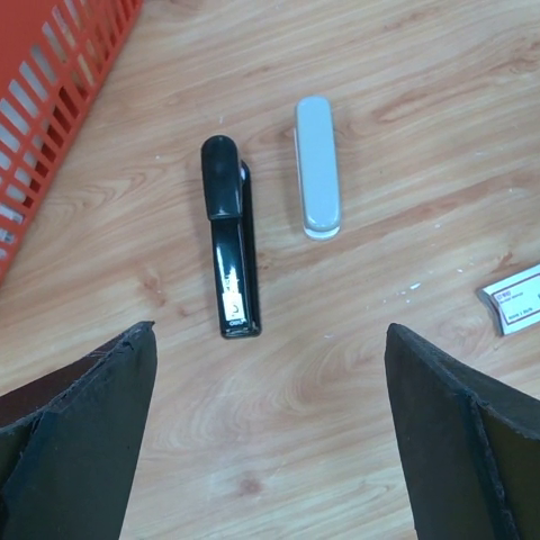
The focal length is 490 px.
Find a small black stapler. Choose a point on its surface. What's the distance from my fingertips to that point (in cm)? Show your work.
Where the fingertips would meet: at (269, 331), depth ≈ 14.9 cm
Small black stapler: at (230, 236), depth ≈ 35.3 cm
Ahead = object depth − fingertip depth = 35.3 − 14.9 = 20.4 cm
Right of the fingertips ≈ -3.1 cm
Down from the fingertips ≈ -4.5 cm
Total distance = √(ahead² + right² + down²) = √(20.4² + (-3.1)² + (-4.5)²) = 21.1 cm
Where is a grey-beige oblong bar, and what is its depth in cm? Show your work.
Location: (317, 167)
Edges: (297, 169), (336, 166)
Size in pixels = √((336 − 297)² + (169 − 166)²) = 39 px
True size ≈ 2.9 cm
Distance from the camera = focal length × true size / size in pixels = 490 × 2.9 / 39 = 36.4 cm
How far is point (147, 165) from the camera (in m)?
0.422
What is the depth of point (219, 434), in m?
0.367
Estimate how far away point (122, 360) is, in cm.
11.2
